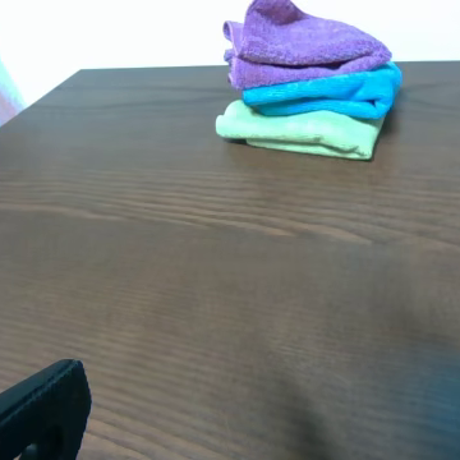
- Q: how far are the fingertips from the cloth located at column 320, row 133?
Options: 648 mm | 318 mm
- 318 mm
